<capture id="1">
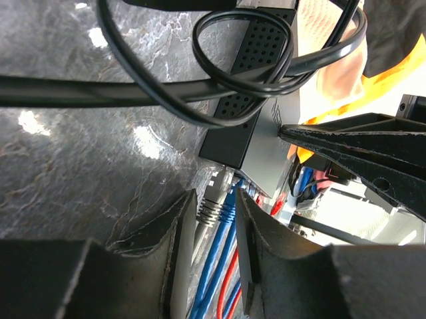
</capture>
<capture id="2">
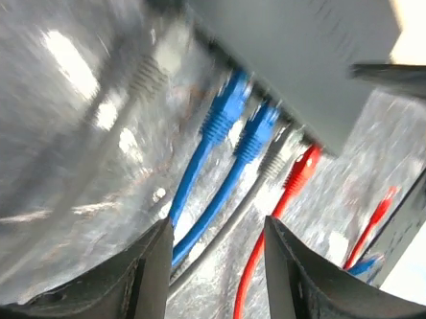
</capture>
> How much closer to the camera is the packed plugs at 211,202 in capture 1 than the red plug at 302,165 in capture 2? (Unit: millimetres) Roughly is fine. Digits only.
94
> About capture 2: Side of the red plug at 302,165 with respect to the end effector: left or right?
right
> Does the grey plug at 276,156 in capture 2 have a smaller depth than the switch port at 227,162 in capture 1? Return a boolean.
false
